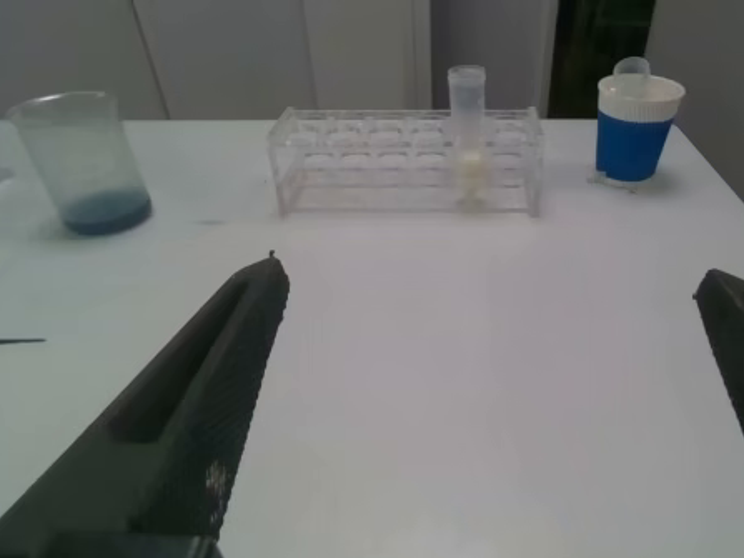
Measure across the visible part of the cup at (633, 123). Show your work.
True span ≈ 6.7 cm
Edges: (600, 111), (667, 136)
Span in pixels = √((667 - 600)² + (136 - 111)²) = 72 px
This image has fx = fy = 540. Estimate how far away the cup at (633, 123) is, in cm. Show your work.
Depth = focal length · true span / span in pixels = 540 · 6.7 / 72 = 50.2 cm
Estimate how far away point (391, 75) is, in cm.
112.0
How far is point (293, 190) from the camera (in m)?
0.504
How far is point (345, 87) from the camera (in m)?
1.272
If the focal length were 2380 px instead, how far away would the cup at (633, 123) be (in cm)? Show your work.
Depth = focal length · true span / span in pixels = 2380 · 6.7 / 72 = 221.5 cm
